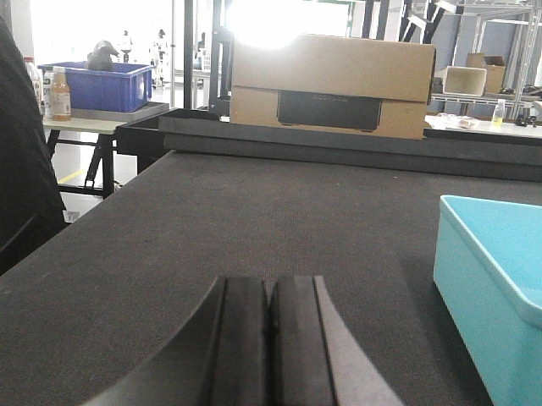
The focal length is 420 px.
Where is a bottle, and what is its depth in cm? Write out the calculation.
Pixel: (59, 93)
Edges: (58, 67), (61, 120)
Size in the image = √((61 − 58)² + (120 − 67)²) = 53 px
Real size ≈ 20.6 cm
Distance = focal length × real size / size in the image = 420 × 20.6 / 53 = 163.2 cm
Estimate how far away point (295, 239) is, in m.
0.589
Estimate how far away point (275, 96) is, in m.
1.046
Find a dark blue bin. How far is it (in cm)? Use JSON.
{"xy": [98, 84], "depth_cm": 179.1}
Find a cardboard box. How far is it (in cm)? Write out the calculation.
Pixel: (329, 84)
Edges: (232, 75), (430, 92)
Size in the image = √((430 − 232)² + (92 − 75)²) = 199 px
Real size ≈ 48.2 cm
Distance = focal length × real size / size in the image = 420 × 48.2 / 199 = 101.7 cm
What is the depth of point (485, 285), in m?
0.336
